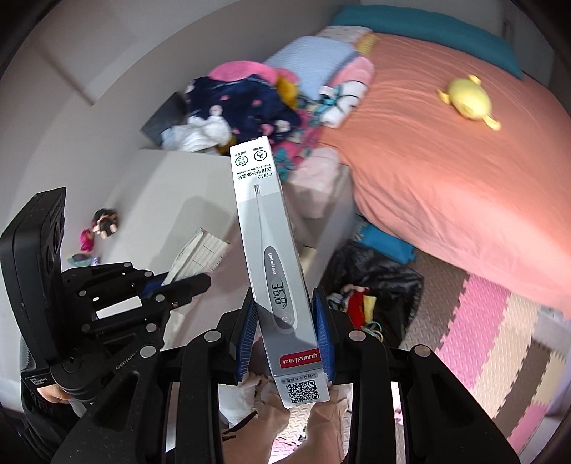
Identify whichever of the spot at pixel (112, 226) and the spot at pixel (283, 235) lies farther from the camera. the spot at pixel (112, 226)
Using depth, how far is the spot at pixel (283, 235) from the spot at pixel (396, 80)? about 900 mm
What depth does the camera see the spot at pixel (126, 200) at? about 380 mm
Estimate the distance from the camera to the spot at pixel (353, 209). about 770 mm
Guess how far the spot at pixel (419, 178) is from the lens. about 491 mm
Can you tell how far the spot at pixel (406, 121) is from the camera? about 529 mm
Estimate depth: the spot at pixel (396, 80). about 601 mm
